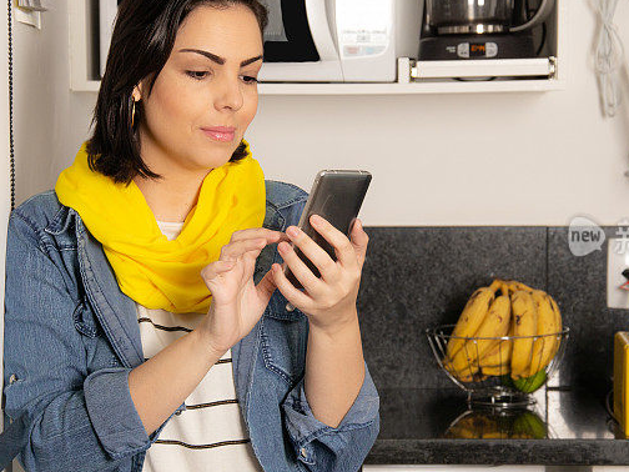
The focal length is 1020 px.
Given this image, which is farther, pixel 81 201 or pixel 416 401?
pixel 416 401

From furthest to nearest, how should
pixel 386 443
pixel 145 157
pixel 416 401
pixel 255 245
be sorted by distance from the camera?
1. pixel 416 401
2. pixel 386 443
3. pixel 145 157
4. pixel 255 245

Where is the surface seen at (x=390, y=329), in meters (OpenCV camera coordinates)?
(0.16, 0.20, 2.15)

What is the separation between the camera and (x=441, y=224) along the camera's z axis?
2.16 metres

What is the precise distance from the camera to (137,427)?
1.19 m

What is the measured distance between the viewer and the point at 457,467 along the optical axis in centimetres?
178

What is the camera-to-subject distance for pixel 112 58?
132 cm

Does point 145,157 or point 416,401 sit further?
point 416,401

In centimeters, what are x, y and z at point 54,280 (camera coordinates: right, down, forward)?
(-33, 6, 129)

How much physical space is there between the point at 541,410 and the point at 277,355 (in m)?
0.77

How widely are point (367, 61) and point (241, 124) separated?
58 cm

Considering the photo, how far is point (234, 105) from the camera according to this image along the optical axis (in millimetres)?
1279

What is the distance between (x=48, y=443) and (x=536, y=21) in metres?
1.14

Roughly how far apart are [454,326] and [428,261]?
16 cm

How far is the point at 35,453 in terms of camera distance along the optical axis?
4.04ft

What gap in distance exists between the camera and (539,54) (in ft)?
6.49

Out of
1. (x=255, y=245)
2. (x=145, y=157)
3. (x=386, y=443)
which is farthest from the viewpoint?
(x=386, y=443)

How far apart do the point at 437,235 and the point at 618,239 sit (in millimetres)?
379

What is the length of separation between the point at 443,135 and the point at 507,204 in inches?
7.9

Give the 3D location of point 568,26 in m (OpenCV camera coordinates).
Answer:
(0.50, -0.41, 1.97)

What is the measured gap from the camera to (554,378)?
7.02ft

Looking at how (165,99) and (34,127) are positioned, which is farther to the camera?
(34,127)

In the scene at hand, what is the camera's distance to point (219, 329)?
115 cm
